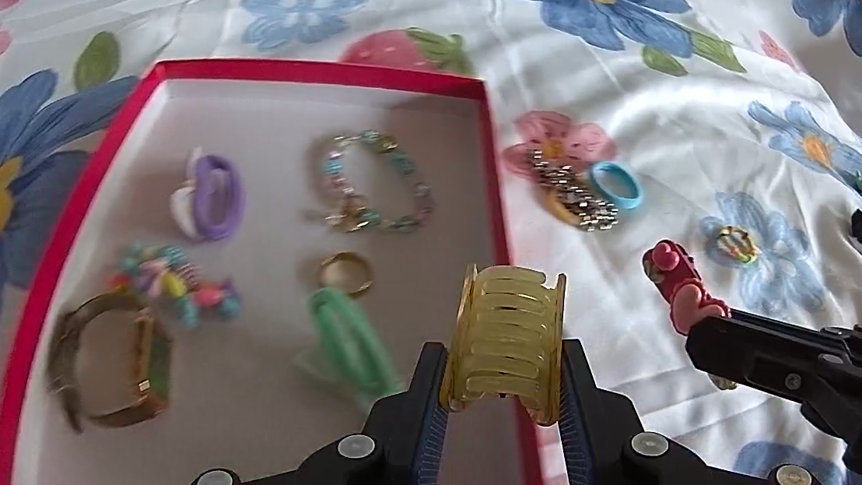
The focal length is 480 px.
**Question:** Find the true width of the bead charm at (353, 215).
**Answer:** I'd say 52 millimetres.

